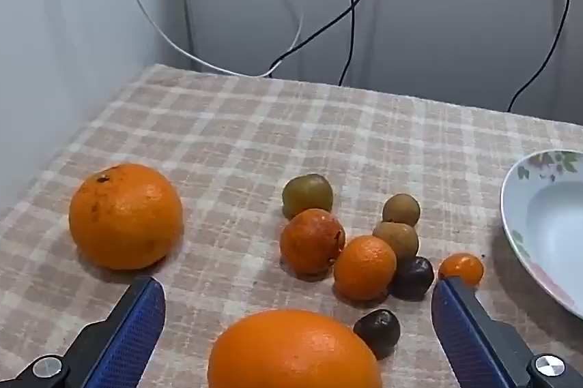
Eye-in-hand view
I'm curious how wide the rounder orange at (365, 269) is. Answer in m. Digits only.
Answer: 0.032
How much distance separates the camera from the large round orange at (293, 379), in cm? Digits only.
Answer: 14.3
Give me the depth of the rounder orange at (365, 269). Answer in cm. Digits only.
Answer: 22.1
